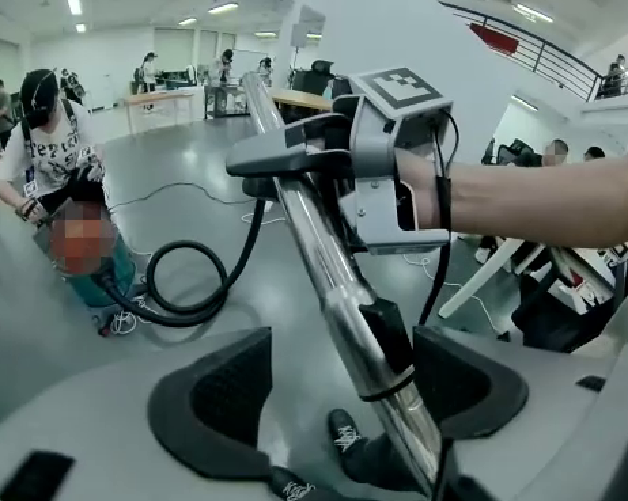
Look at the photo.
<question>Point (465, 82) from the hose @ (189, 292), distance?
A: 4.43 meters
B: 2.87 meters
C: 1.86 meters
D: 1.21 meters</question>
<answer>A</answer>
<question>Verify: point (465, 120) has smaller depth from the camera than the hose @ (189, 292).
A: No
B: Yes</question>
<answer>A</answer>
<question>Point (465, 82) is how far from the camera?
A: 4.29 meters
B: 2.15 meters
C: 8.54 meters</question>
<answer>B</answer>
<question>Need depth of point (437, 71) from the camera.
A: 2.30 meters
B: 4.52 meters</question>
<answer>A</answer>
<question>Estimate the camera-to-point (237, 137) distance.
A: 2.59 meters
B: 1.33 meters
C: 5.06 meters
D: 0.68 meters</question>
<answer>A</answer>
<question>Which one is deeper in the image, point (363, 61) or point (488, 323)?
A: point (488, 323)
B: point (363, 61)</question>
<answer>B</answer>
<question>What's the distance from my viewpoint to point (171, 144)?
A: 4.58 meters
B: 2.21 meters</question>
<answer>B</answer>
